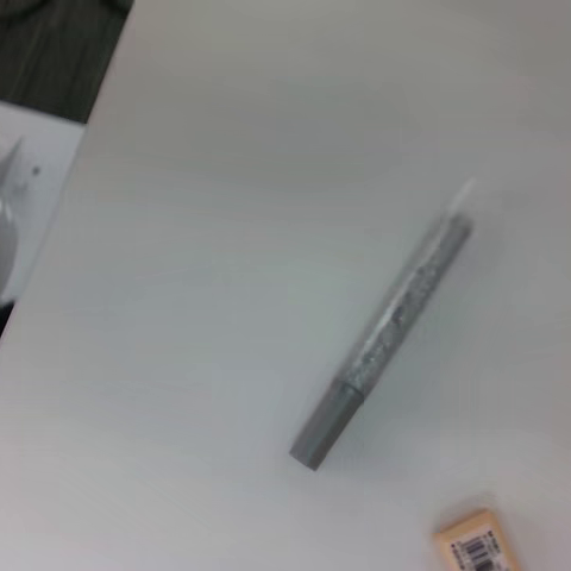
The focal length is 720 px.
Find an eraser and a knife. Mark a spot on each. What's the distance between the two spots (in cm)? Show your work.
Eraser: pixel (478, 544), depth ≈ 25.9 cm
Knife: pixel (388, 333), depth ≈ 27.0 cm
Difference in the image plane ≈ 8.0 cm
Depth difference = 27.0 - 25.9 = 1.1 cm
Distance = √(difference in the image plane² + depth difference²) = √(8.0² + 1.1²) = 8.1 cm
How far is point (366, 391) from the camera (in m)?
0.266
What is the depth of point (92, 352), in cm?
27.2
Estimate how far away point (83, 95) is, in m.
1.228
